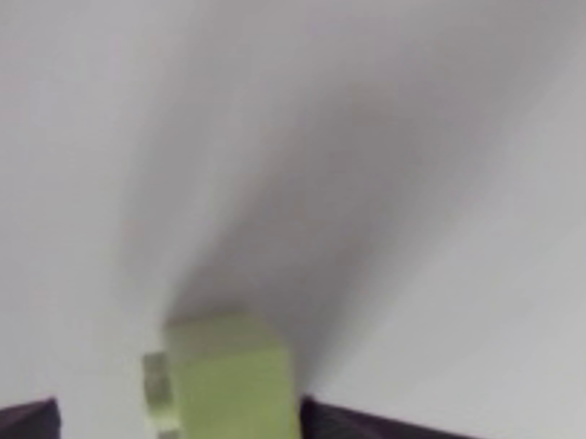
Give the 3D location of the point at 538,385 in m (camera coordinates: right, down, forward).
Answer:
(0.061, 0.039, 0.149)

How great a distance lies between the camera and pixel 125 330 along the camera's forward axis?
4.94 inches

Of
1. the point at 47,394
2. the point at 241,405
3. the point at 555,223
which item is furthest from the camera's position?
the point at 555,223

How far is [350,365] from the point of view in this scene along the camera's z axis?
0.450 ft

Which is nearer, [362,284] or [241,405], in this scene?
[241,405]

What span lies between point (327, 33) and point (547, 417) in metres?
0.105

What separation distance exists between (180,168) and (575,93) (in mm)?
97

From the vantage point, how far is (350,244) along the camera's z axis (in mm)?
136

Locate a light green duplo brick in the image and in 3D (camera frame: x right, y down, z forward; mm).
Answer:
(229, 428), at (-9, 33, 99)

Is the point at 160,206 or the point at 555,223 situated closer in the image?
the point at 160,206

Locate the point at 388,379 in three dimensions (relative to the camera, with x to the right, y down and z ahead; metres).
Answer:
(0.021, 0.034, 0.139)

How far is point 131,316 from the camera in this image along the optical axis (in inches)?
4.95

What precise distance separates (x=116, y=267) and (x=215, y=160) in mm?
29

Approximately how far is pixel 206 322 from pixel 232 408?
30 mm

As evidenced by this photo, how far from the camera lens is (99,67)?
0.122 meters

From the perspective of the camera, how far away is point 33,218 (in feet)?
0.395

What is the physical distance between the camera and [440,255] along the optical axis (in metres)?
0.141

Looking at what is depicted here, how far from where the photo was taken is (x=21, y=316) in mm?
121
